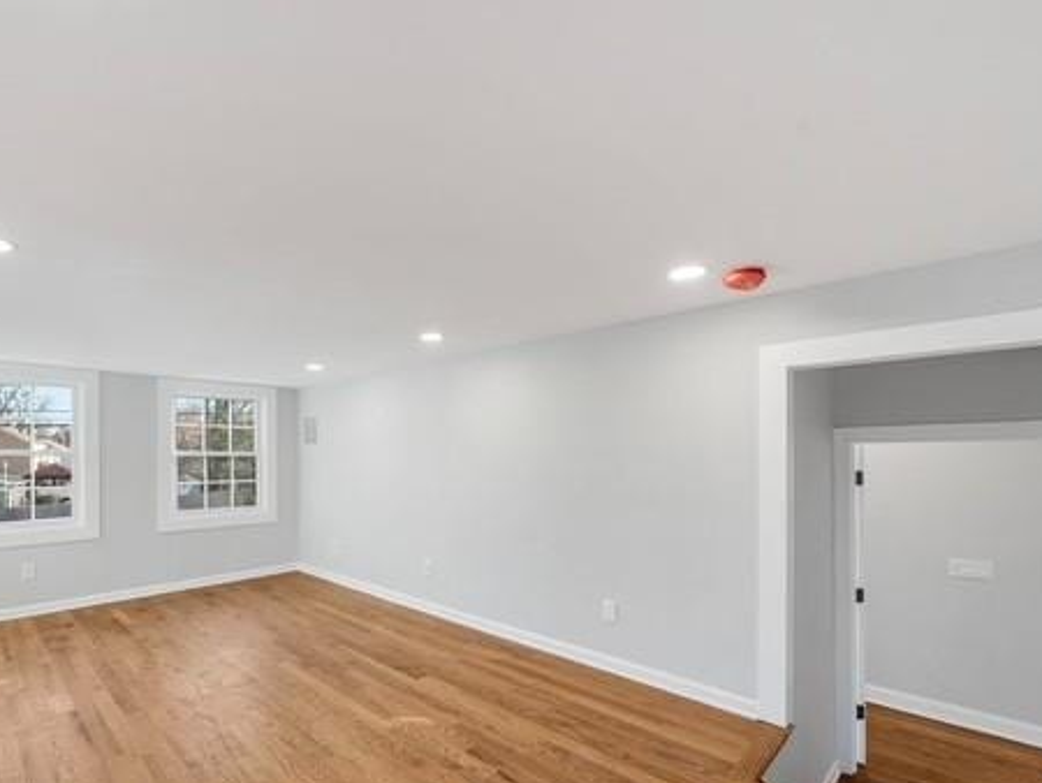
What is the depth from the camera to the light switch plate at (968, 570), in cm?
388.9
